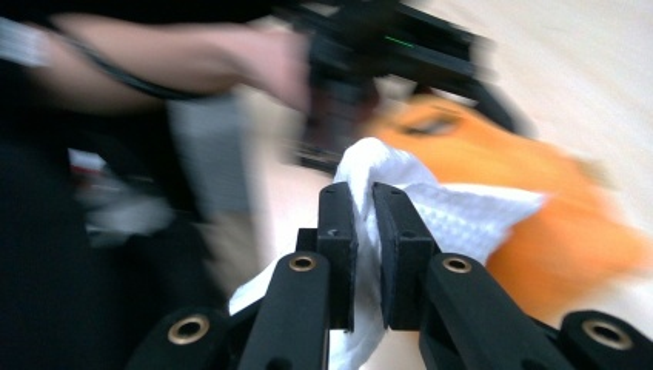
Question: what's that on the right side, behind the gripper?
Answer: It's a blurry, bright orange item that looks soft, with a dark spot near its top.

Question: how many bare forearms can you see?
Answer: There is one bare forearm in view.

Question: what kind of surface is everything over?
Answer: A pale, light-coloured tabletop or similar flat surface.

Question: At what distance from the camera does the spot at pixel (536, 285) appear? Report lengths in centimeters.
Answer: roughly 11.7 cm

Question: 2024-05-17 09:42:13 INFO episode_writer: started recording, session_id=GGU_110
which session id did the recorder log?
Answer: The logged session id is GGU_110.

